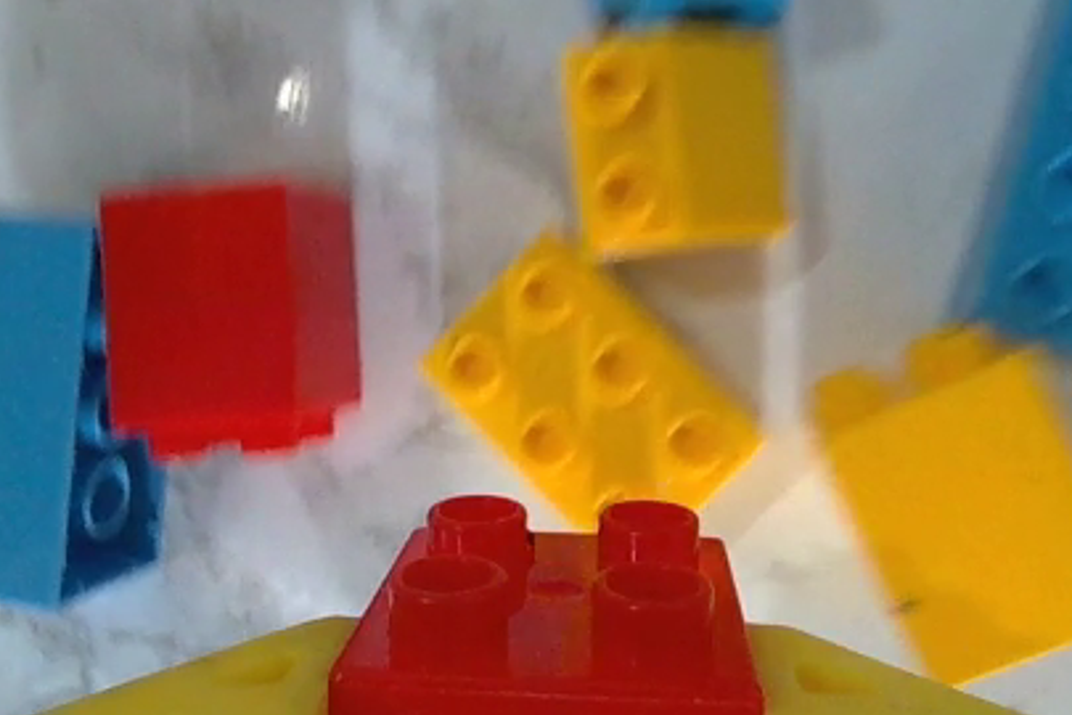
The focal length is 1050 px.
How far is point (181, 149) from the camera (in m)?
0.198
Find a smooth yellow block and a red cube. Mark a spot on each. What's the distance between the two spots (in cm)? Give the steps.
Smooth yellow block: pixel (959, 470), depth ≈ 14.0 cm
Red cube: pixel (549, 700), depth ≈ 7.2 cm
Difference across the image ≈ 5.6 cm
Depth difference = 14.0 - 7.2 = 6.8 cm
Distance = √(difference across the image² + depth difference²) = √(5.6² + 6.8²) = 8.8 cm
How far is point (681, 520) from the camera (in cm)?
9.0
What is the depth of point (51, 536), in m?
0.166
